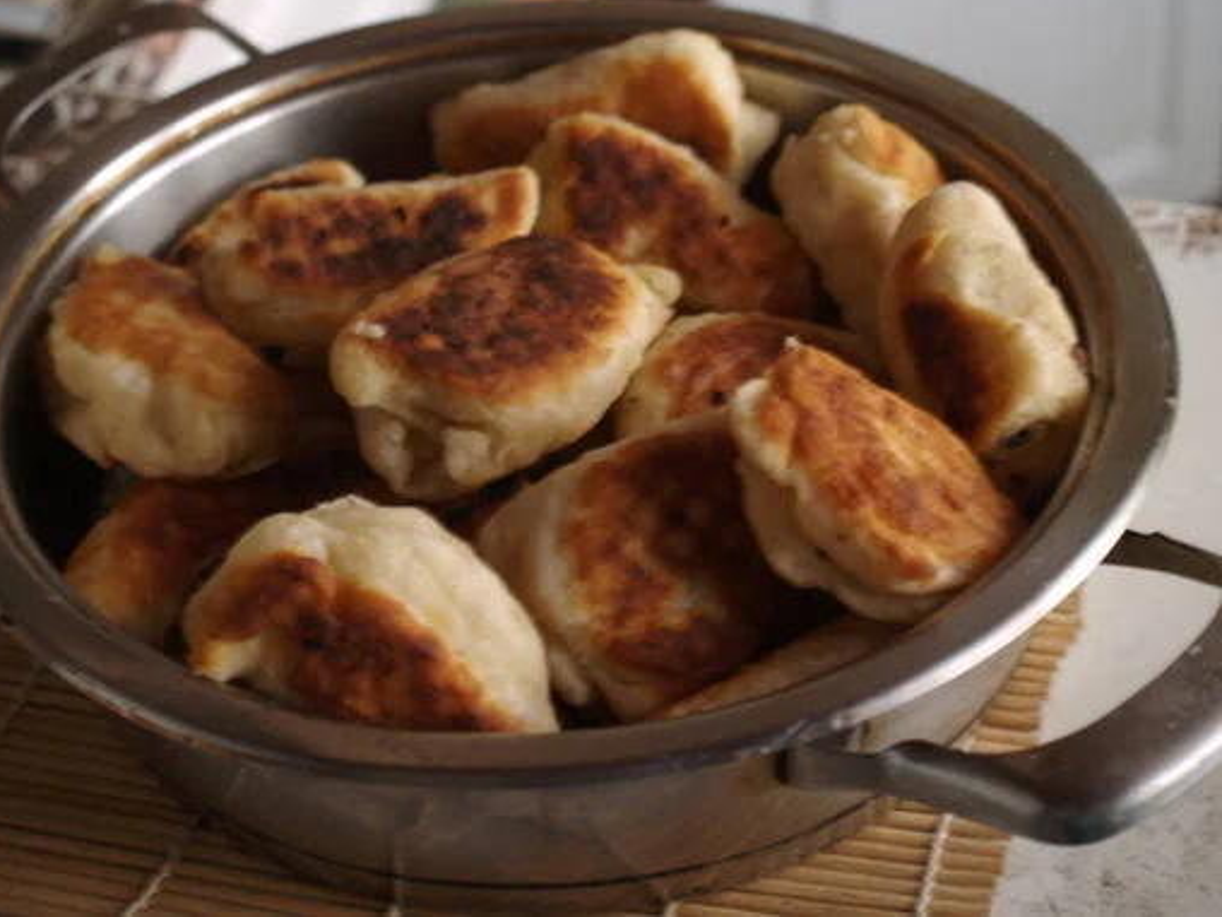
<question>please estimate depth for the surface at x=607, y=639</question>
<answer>Around 58.8 centimeters.</answer>
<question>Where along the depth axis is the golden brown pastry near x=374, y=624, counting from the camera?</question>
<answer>Around 57.4 centimeters.</answer>
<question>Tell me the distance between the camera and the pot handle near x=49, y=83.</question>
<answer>Around 75.6 centimeters.</answer>
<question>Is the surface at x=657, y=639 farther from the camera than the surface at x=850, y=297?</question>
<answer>No.</answer>
